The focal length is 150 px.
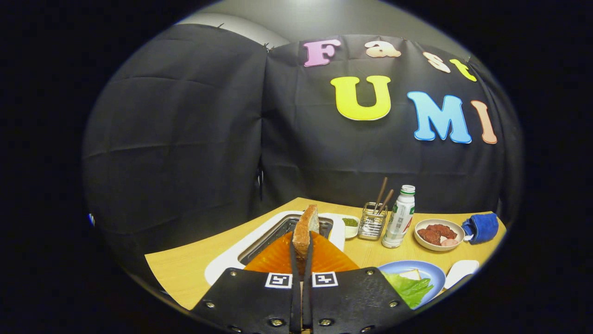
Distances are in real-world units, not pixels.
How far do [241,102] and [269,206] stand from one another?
769 millimetres

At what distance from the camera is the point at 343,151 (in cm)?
69.5

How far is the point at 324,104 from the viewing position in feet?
2.363

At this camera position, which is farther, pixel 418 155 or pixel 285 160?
pixel 285 160

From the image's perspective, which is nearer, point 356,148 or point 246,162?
point 356,148

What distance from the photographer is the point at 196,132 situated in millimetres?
563

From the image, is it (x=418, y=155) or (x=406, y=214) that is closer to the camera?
(x=406, y=214)

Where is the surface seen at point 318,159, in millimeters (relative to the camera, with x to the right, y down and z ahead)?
(90, -57, 759)

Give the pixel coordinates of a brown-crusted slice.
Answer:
(305, 232)

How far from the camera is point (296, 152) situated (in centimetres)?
81.5

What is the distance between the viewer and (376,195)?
63.2 cm

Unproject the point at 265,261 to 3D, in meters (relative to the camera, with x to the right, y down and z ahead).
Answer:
(-0.025, 0.073, 0.083)

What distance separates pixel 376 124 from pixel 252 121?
0.698 meters

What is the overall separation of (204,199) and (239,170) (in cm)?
27.9

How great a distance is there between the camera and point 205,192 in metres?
0.629

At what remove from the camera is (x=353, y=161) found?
0.677 m

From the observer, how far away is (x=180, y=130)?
0.489 meters

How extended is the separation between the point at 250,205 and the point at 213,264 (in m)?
0.821
